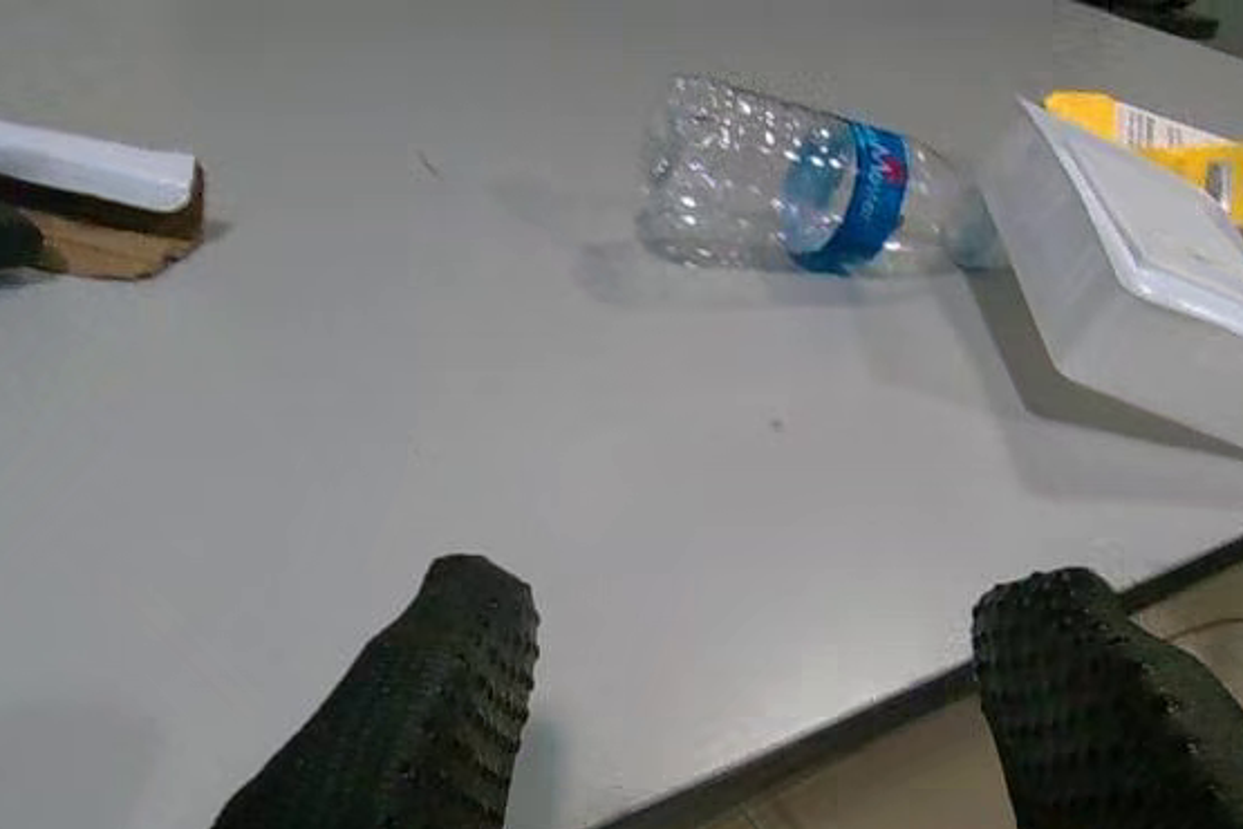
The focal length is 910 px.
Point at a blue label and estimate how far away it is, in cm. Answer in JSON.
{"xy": [870, 218], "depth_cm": 32.2}
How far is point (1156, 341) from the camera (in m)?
0.261
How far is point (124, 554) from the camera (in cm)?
17.7
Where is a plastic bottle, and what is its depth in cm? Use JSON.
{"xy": [762, 180], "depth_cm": 31.1}
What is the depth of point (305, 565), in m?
0.183
